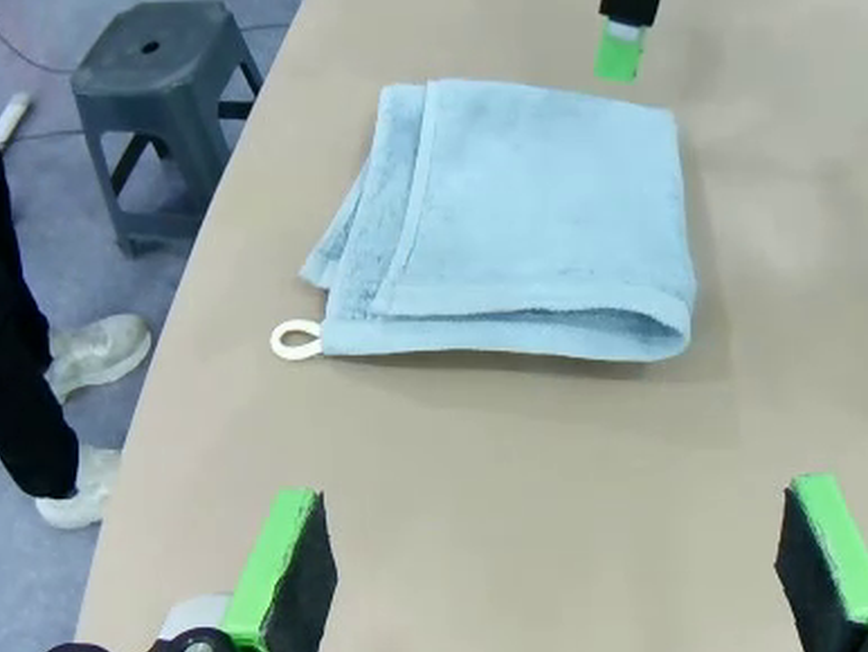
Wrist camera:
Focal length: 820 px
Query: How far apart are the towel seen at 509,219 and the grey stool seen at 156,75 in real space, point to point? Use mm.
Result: 1047 mm.
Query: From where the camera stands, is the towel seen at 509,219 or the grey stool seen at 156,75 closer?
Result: The towel.
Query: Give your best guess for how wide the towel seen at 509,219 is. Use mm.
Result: 196 mm.
